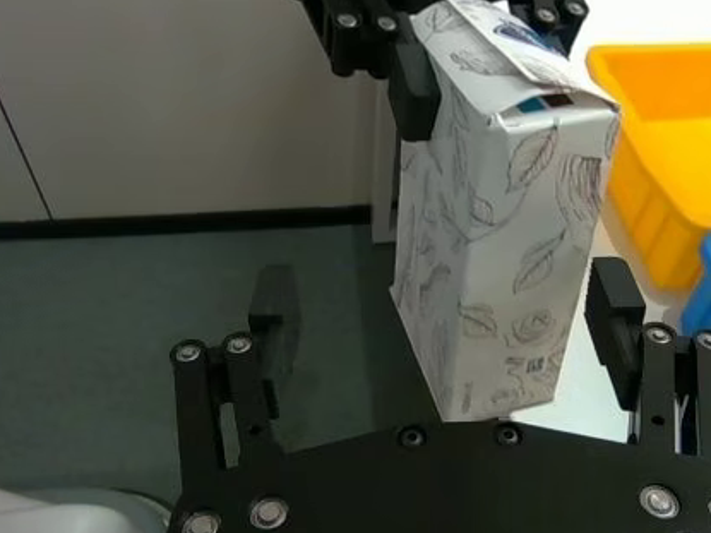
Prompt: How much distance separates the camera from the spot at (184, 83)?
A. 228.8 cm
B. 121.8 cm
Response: B.

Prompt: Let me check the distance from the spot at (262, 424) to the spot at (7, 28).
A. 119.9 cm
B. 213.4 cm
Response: A.

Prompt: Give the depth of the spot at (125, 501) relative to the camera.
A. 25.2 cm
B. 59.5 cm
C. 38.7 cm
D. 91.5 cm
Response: D.

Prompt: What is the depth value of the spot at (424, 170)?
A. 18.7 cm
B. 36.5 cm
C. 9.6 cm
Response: A.

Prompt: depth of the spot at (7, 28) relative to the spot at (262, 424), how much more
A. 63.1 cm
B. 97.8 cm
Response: B.

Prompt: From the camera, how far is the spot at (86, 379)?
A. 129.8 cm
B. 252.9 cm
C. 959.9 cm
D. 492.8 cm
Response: A.

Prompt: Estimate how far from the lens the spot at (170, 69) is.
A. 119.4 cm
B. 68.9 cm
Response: A.

